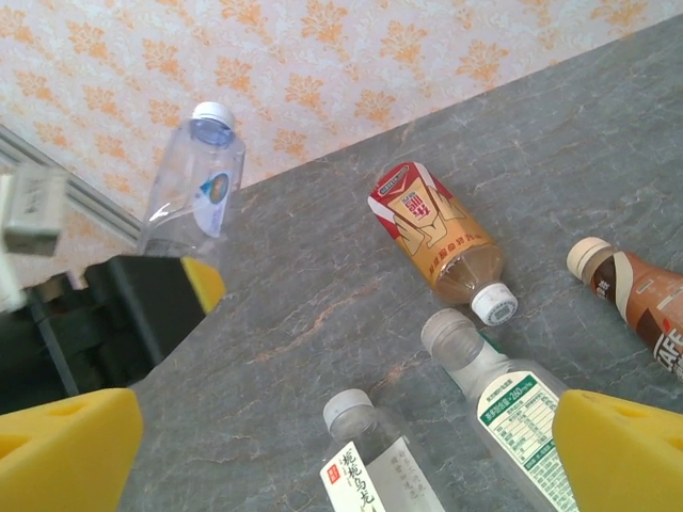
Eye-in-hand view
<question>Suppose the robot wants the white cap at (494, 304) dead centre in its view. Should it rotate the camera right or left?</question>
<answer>Right.</answer>
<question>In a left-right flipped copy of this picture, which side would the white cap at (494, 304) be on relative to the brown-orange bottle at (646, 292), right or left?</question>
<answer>Right.</answer>
